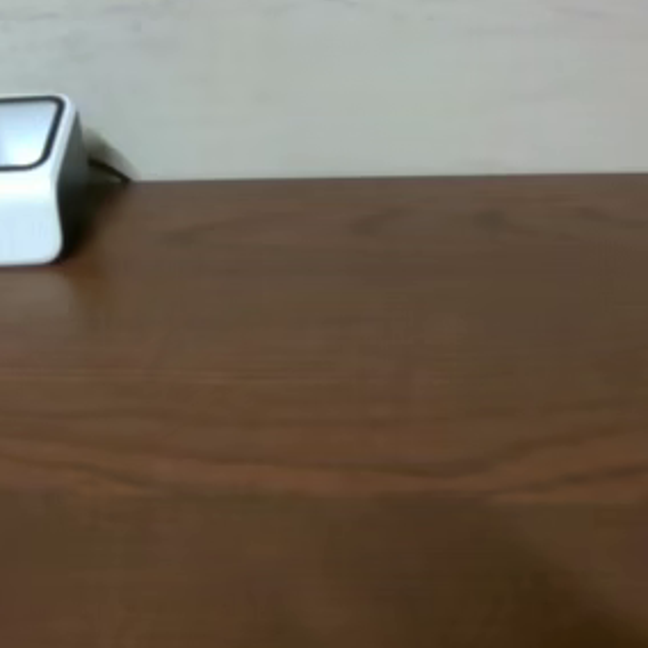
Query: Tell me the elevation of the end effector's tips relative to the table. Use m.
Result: 0.169
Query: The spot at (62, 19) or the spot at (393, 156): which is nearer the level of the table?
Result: spot at (393, 156)
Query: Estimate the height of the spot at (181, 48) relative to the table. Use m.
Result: 0.109
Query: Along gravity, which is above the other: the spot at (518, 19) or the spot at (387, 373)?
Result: spot at (518, 19)
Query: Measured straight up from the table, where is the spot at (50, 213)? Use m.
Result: 0.041
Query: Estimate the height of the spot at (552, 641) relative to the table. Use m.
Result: 0.000
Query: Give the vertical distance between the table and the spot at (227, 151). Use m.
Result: 0.028
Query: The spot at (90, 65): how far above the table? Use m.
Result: 0.098
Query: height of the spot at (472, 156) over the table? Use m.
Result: 0.023
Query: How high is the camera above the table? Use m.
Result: 0.248
